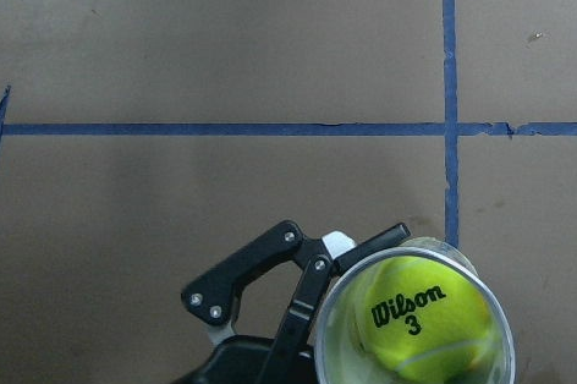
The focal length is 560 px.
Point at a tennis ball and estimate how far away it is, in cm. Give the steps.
Position in the image: (423, 319)
Edge pixels: (366, 287), (485, 356)
Size in pixels = √((485 − 366)² + (356 − 287)²) = 138 px
Real size ≈ 5.9 cm
Depth = focal length × real size / size in pixels = 560 × 5.9 / 138 = 23.9 cm
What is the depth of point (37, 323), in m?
0.45
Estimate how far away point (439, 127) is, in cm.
44.3
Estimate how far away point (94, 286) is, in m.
0.45
